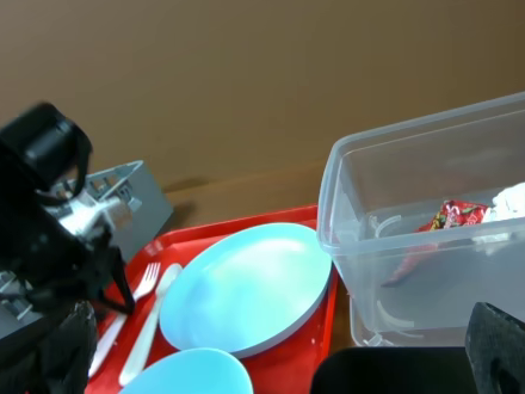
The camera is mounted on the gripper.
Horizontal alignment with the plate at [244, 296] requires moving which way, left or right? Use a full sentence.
To line up with the plate at [244, 296], the gripper must shift left.

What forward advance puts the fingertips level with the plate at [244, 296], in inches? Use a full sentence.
The along-axis distance from the fingertips to the plate at [244, 296] works out to 9.3 inches.

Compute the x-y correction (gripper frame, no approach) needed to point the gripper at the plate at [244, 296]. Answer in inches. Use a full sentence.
It's 1.6 inches to the left and 8.0 inches down in the gripper's frame.

